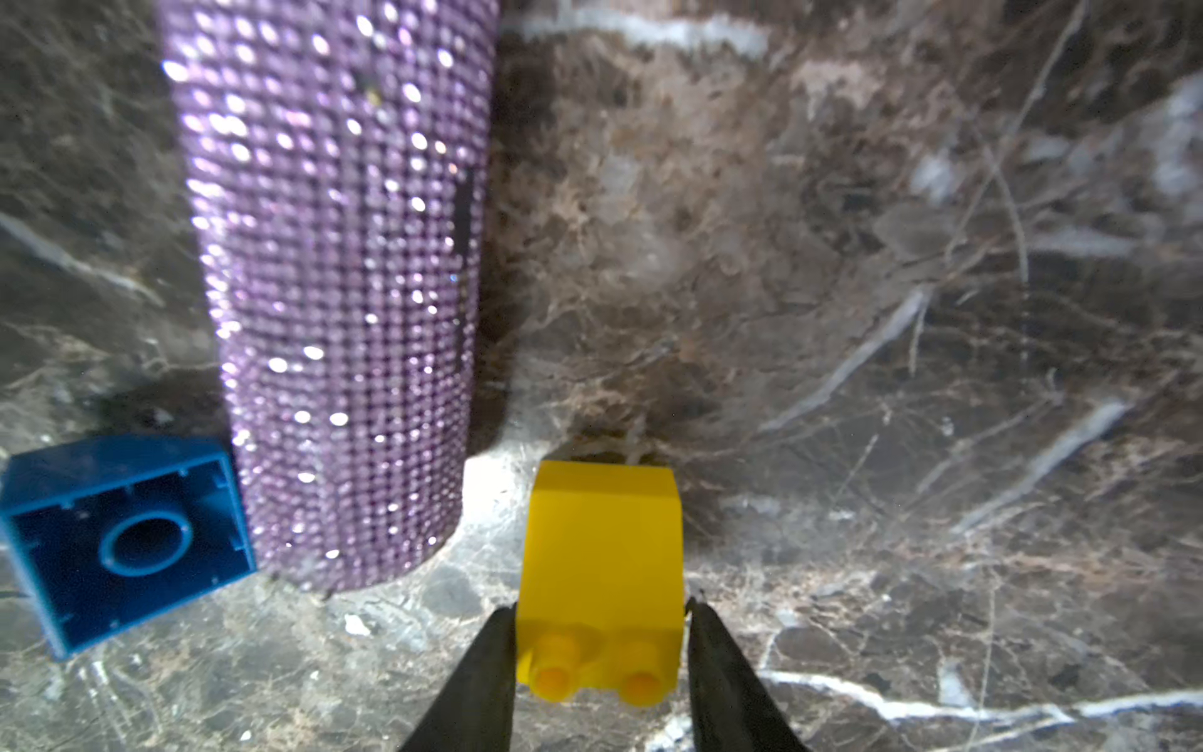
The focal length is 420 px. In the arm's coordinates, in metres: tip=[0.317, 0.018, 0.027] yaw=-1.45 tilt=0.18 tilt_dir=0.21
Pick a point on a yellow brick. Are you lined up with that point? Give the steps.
Yellow brick: pixel (603, 568)
Going straight down, the gripper lands at: (598, 627)
Error right in the picture ≈ 0.001 m
Error up in the picture ≈ 0.018 m
Picture right, in the arm's axes = (cos(yaw), sin(yaw)) = (cos(-1.45), sin(-1.45)) = (0.121, -0.993)
Picture up, in the arm's axes = (-sin(yaw), cos(yaw)) = (0.993, 0.121)
Move = error right · picture right + error up · picture up = 0.001 · (0.121, -0.993) + 0.018 · (0.993, 0.121) = (0.018, 0.001) m
Target = tip + move = (0.317, 0.018) + (0.018, 0.001) = (0.335, 0.019) m
Distance to move = √(0.018² + 0.001²) = 0.018 m
Lined up (within 0.02 m)? 0.018 < 0.02, so yes
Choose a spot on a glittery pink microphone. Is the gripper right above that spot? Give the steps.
Glittery pink microphone: pixel (339, 281)
Going straight down, the gripper lands at: (598, 627)
Error right in the picture ≈ -0.033 m
Error up in the picture ≈ 0.071 m
Picture right, in the arm's axes = (cos(yaw), sin(yaw)) = (cos(-1.45), sin(-1.45)) = (0.121, -0.993)
Picture up, in the arm's axes = (-sin(yaw), cos(yaw)) = (0.993, 0.121)
Move = error right · picture right + error up · picture up = -0.033 · (0.121, -0.993) + 0.071 · (0.993, 0.121) = (0.067, 0.041) m
Target = tip + move = (0.317, 0.018) + (0.067, 0.041) = (0.384, 0.059) m
Distance to move = √(0.067² + 0.041²) = 0.079 m
Lined up (within 0.02 m)? 0.079 ≥ 0.02, so no
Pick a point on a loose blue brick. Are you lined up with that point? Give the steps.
Loose blue brick: pixel (124, 541)
Going straight down, the gripper lands at: (598, 627)
Error right in the picture ≈ -0.104 m
Error up in the picture ≈ 0.019 m
Picture right, in the arm's axes = (cos(yaw), sin(yaw)) = (cos(-1.45), sin(-1.45)) = (0.121, -0.993)
Picture up, in the arm's axes = (-sin(yaw), cos(yaw)) = (0.993, 0.121)
Move = error right · picture right + error up · picture up = -0.104 · (0.121, -0.993) + 0.019 · (0.993, 0.121) = (0.006, 0.106) m
Target = tip + move = (0.317, 0.018) + (0.006, 0.106) = (0.323, 0.124) m
Distance to move = √(0.006² + 0.106²) = 0.106 m
Lined up (within 0.02 m)? 0.106 ≥ 0.02, so no
